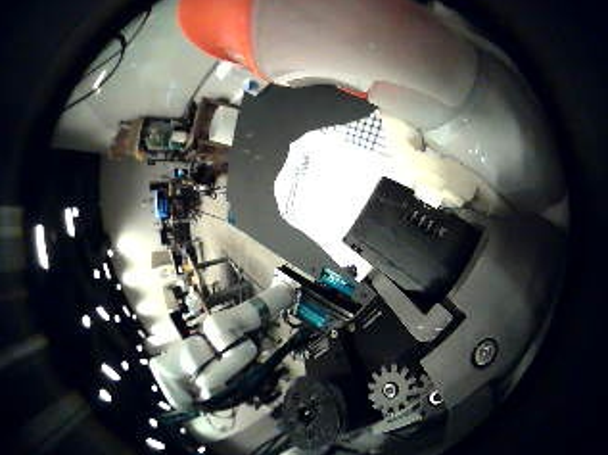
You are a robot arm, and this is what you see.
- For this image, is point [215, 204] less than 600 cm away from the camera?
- yes
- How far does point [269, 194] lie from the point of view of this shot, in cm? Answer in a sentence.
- It's roughly 43.8 cm from the lens.
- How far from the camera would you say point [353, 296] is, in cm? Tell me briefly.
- Depth: 31.3 cm.
